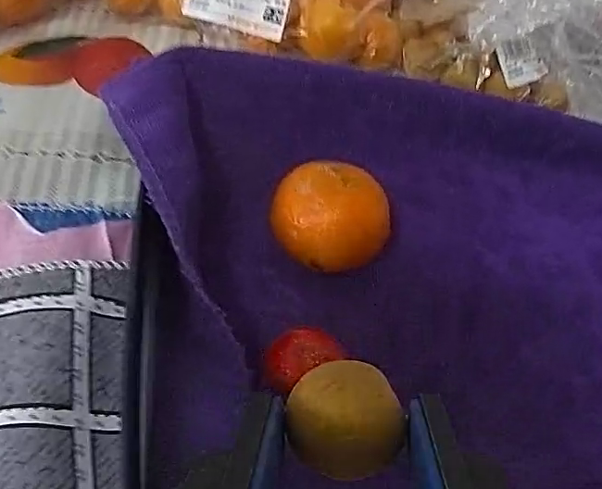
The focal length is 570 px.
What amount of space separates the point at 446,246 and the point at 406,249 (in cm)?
1.9

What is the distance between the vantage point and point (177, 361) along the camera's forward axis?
16.8 cm

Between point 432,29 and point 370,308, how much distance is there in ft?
0.575

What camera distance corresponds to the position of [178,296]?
6.81 inches

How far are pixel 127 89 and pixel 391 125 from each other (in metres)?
0.113

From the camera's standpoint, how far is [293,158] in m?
0.229

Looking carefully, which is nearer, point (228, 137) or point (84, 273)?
point (84, 273)

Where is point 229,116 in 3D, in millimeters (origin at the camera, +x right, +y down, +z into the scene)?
(-29, -51, 221)

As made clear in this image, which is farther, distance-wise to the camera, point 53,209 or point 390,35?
point 390,35

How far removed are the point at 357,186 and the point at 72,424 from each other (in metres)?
0.121

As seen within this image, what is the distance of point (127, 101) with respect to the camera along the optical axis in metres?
0.194

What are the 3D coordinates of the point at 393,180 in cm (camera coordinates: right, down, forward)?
(4.0, -2.8, 24.4)

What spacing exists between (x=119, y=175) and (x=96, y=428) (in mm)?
103

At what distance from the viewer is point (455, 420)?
0.599 feet

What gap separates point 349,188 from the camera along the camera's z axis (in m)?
0.192

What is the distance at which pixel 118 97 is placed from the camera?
7.76 inches

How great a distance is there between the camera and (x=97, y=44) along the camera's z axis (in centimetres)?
26.3

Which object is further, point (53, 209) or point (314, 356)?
point (53, 209)

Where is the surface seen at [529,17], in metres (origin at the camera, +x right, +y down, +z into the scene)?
(0.122, -0.125, 0.274)

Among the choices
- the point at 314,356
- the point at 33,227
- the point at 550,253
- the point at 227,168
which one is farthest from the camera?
the point at 550,253

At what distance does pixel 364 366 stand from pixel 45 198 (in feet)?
0.470

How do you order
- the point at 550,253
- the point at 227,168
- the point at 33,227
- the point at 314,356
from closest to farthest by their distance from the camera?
the point at 314,356, the point at 33,227, the point at 227,168, the point at 550,253

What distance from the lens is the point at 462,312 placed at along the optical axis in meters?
0.210
